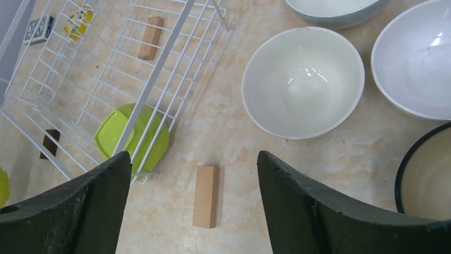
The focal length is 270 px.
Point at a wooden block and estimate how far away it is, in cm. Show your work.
Pixel: (205, 197)
Edges: (203, 227), (207, 166)
Size in pixels = sqrt((207 - 203)^2 + (227 - 166)^2) = 61 px
Physical size ≈ 7.4 cm
Distance from the camera = focal length * physical size / size in pixels = 270 * 7.4 / 61 = 32.8 cm
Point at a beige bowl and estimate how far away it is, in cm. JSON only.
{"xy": [432, 176], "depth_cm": 22.9}
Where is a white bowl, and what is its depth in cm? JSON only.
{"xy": [304, 74], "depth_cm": 32.5}
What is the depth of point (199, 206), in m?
0.342
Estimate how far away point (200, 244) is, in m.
0.343
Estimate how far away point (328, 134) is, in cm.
30.1
